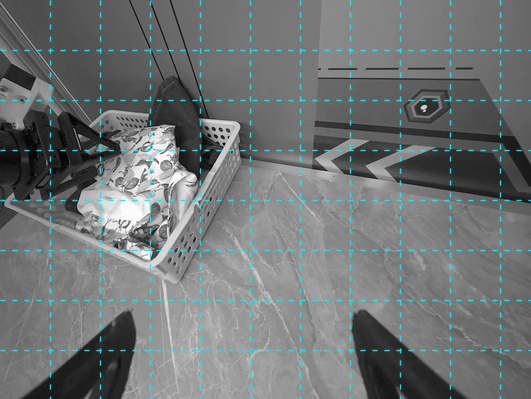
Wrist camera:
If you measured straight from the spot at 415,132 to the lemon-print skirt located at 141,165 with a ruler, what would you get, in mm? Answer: Approx. 396 millimetres.
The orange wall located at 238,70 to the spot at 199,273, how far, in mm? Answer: Approx. 288 millimetres.
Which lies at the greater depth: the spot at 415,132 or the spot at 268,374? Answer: The spot at 415,132.
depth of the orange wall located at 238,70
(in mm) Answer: Approx. 340 millimetres.
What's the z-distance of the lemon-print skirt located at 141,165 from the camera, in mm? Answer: Approx. 326 millimetres.
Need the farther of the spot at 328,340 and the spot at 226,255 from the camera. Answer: The spot at 226,255.
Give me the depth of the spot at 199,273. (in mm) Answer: Approx. 322 millimetres.
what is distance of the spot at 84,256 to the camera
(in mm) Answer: Approx. 356 millimetres.
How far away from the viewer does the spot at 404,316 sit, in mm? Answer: Approx. 272 millimetres.
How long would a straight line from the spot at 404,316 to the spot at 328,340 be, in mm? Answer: Approx. 88 millimetres.
